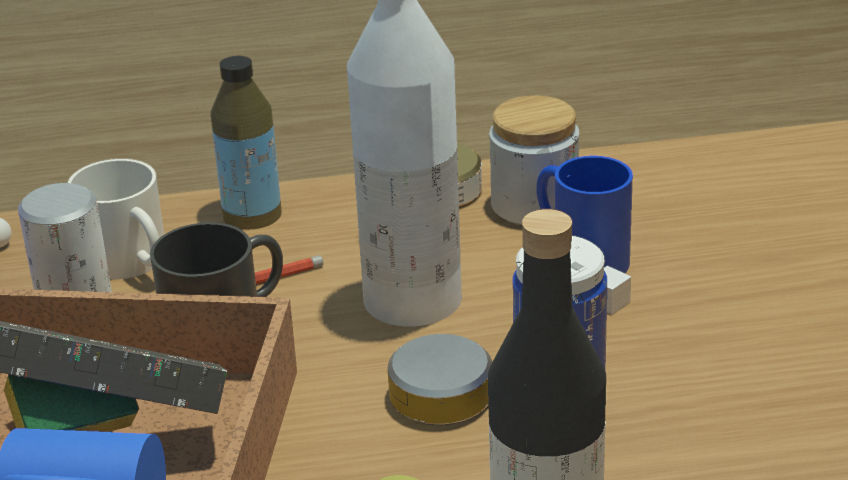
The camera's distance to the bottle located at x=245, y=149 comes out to 1.53 metres.
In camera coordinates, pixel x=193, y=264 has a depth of 1.43 metres.
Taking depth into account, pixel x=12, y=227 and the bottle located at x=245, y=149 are 0.25 metres apart.
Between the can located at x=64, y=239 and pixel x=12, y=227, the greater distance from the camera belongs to pixel x=12, y=227.
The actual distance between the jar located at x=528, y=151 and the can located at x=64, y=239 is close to 0.43 metres.
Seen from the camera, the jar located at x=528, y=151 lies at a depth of 1.52 metres.
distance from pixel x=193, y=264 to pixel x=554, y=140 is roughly 0.35 metres
